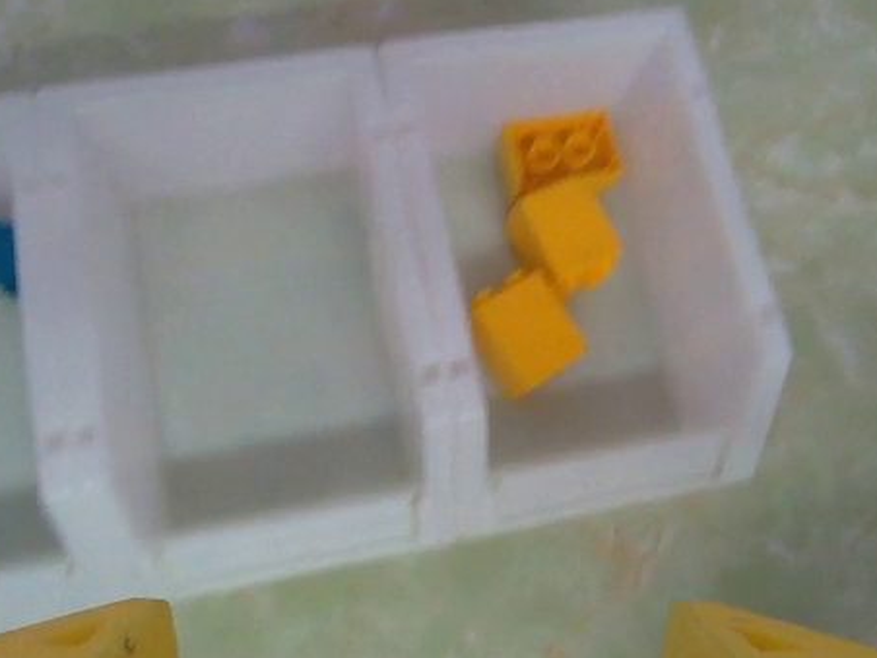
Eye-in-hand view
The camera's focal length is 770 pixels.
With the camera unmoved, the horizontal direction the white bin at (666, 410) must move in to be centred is left.
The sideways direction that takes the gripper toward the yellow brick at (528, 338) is right.
